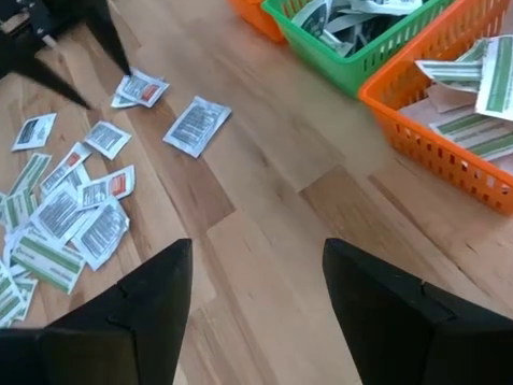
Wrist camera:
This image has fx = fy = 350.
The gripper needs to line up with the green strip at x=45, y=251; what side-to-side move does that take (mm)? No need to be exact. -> Left: 182 millimeters.
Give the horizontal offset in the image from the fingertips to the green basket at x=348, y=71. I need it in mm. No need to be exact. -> Right: 69 millimeters.
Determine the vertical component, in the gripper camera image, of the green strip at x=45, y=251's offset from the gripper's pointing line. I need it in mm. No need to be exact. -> Down: 110 millimeters.
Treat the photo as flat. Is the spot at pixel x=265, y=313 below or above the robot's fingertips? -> Below.
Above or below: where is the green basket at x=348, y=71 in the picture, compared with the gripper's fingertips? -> Above.
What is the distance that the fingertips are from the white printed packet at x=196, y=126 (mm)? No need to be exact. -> Around 234 millimeters.
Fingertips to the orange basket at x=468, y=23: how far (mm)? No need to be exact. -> Around 224 millimeters.
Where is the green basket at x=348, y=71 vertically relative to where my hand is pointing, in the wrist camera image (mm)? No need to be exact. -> Up: 49 millimeters.
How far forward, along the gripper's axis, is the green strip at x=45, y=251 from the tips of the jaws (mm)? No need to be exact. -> Around 186 millimeters.
